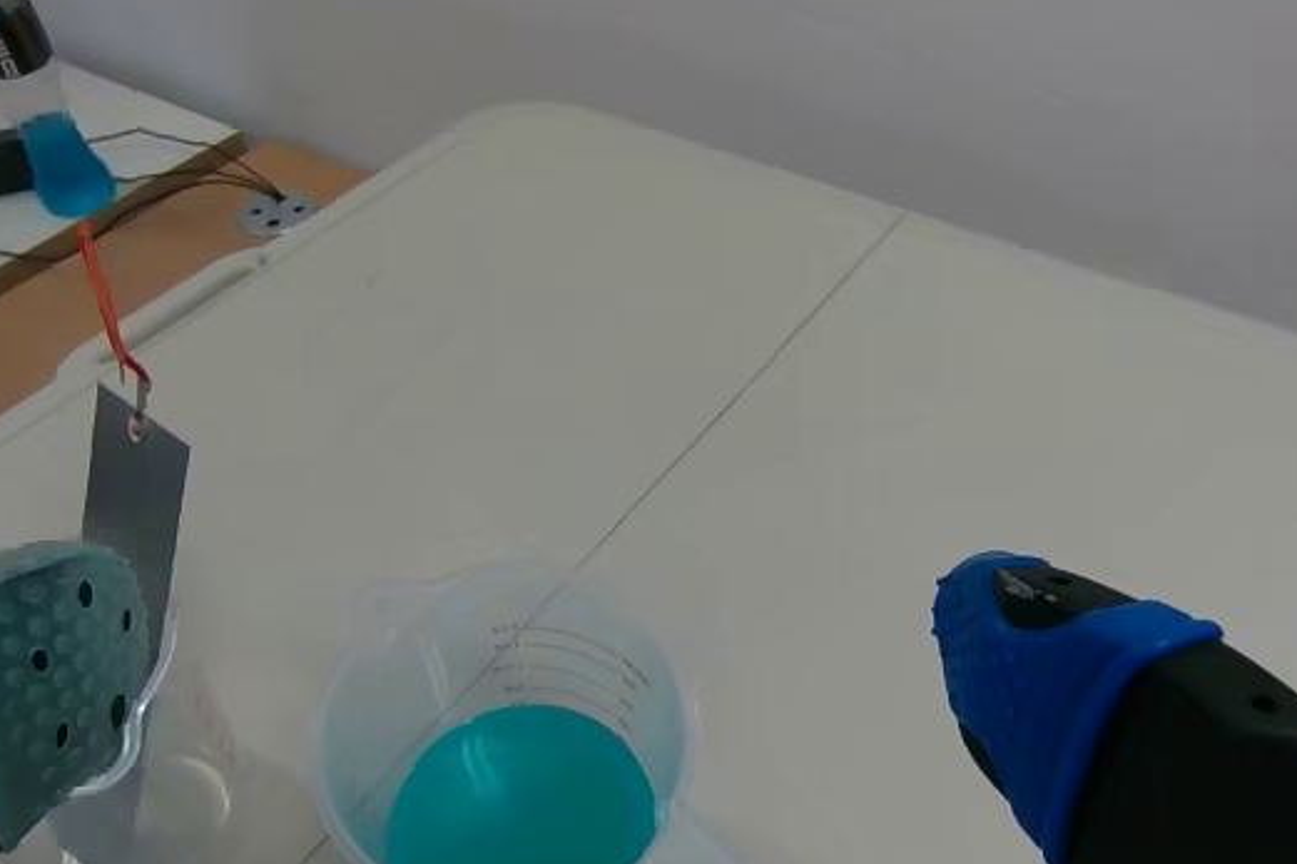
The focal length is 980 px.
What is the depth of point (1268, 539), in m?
0.381
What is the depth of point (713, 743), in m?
0.333
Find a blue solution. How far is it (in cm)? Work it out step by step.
Position in the image: (75, 183)
Endpoints: (36, 179), (93, 150)
Apparent size = sqrt((93 - 36)^2 + (179 - 150)^2) = 64 px
Actual size ≈ 5.8 cm
Depth = focal length * actual size / apparent size = 980 * 5.8 / 64 = 88.8 cm
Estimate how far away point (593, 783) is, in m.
0.289
